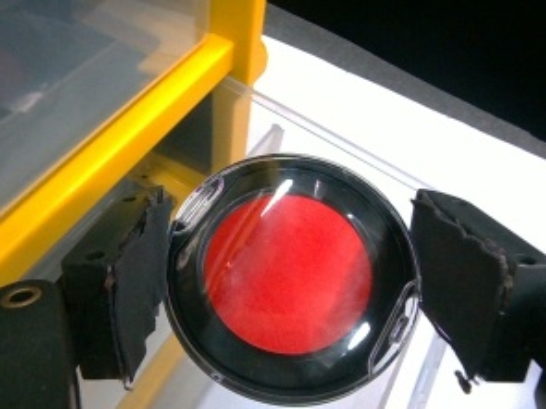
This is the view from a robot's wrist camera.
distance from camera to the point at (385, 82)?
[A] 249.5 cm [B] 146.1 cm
[B] 146.1 cm
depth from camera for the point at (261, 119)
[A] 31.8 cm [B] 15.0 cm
[B] 15.0 cm
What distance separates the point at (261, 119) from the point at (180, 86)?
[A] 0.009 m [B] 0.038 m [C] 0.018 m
[B] 0.038 m
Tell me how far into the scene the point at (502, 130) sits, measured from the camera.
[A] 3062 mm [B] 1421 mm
[B] 1421 mm
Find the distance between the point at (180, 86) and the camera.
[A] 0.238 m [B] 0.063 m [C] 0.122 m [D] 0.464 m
[C] 0.122 m
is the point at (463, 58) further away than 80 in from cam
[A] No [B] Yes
[A] No
